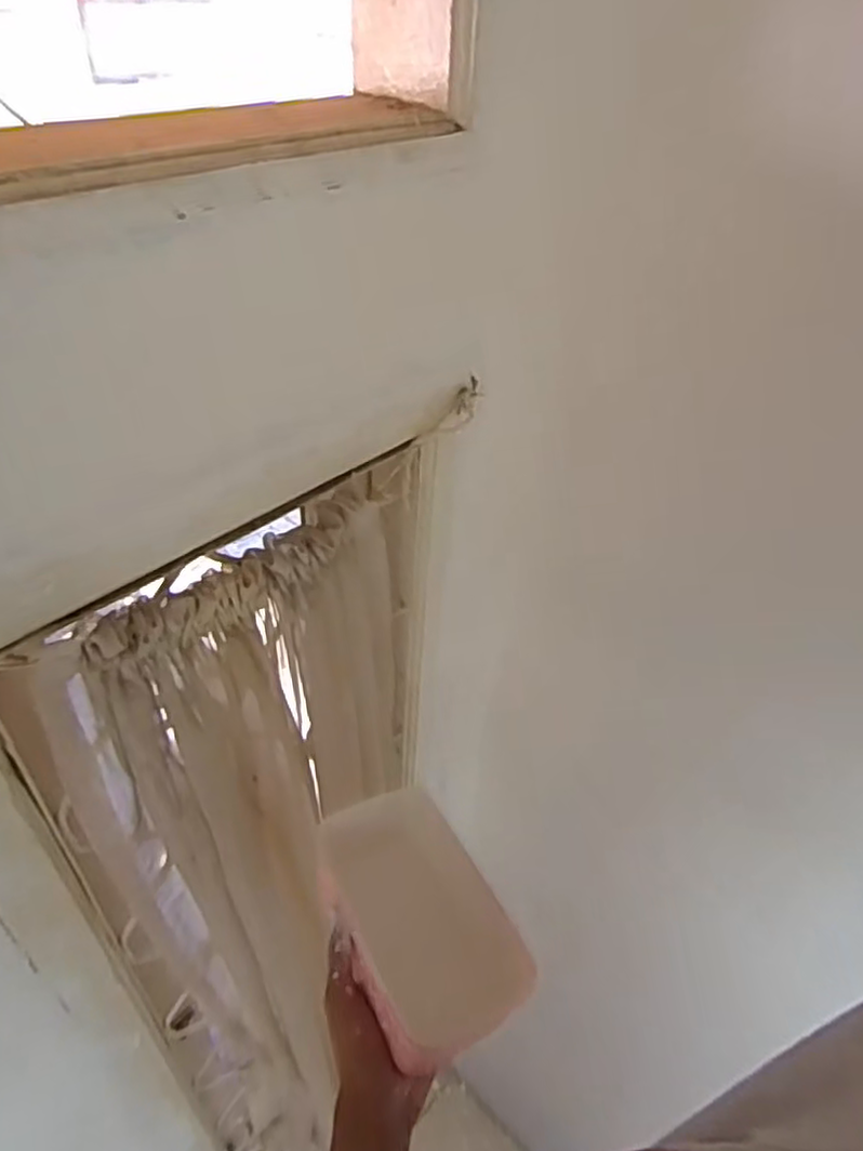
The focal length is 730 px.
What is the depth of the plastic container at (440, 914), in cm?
57.6
